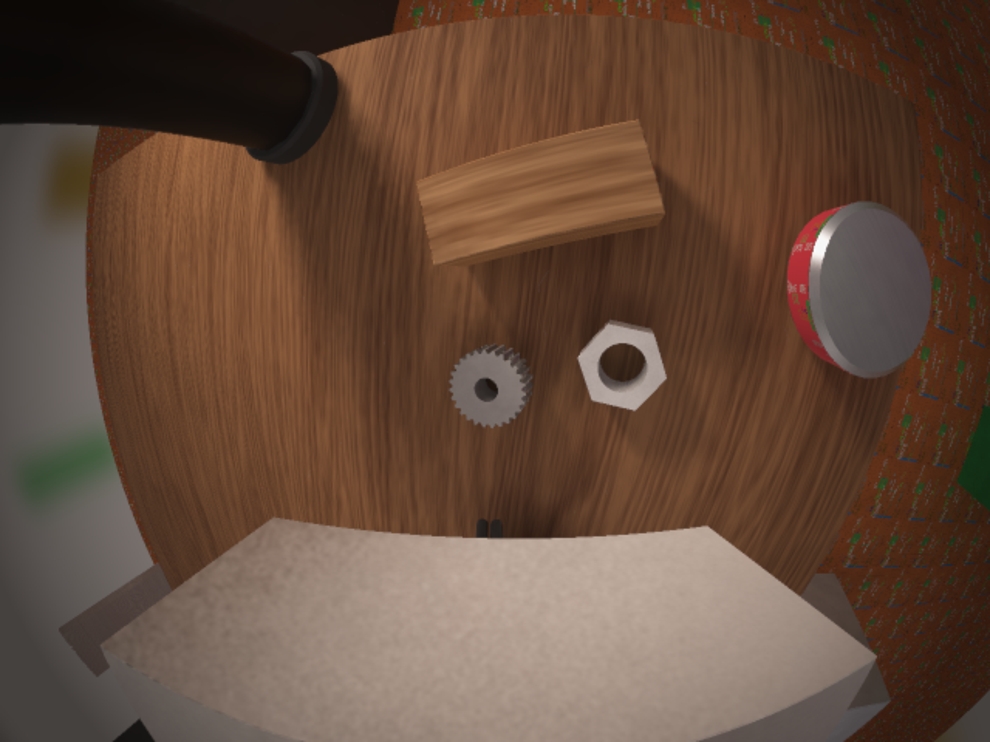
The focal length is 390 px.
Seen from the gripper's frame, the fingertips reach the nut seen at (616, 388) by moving 0.063 metres to the right, 0.045 metres up and 0.067 metres forward.
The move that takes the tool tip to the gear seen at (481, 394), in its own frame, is 0.004 metres to the left, 0.040 metres up and 0.094 metres forward.
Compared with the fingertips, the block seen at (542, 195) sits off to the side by 0.022 metres to the right.
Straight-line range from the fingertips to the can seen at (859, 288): 0.190 metres.
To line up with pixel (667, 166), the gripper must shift right.
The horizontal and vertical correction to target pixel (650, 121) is 0.083 metres to the right and 0.183 metres up.
